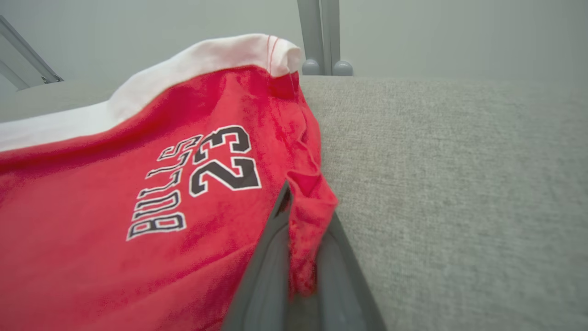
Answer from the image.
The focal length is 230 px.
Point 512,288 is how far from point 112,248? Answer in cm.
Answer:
14.6 cm
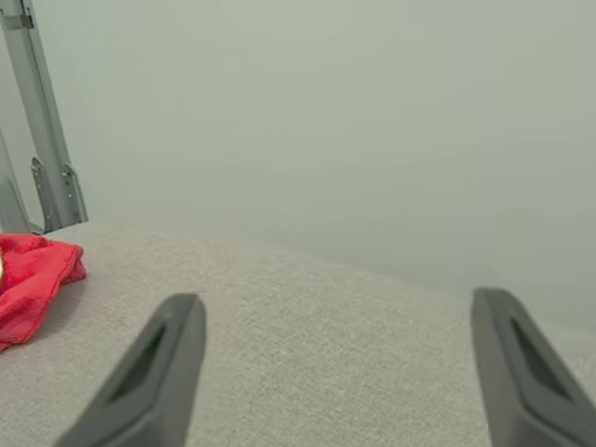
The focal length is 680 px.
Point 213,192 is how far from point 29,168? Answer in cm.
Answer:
40.7 cm
